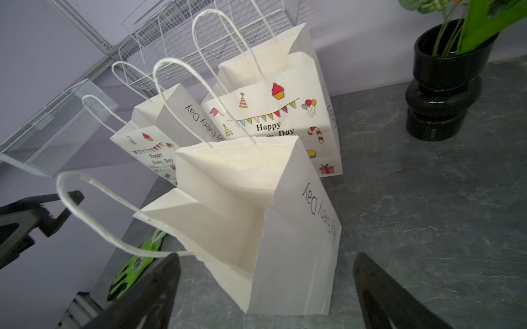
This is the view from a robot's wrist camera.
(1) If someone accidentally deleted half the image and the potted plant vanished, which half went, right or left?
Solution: right
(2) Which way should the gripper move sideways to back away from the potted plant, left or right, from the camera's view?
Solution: left
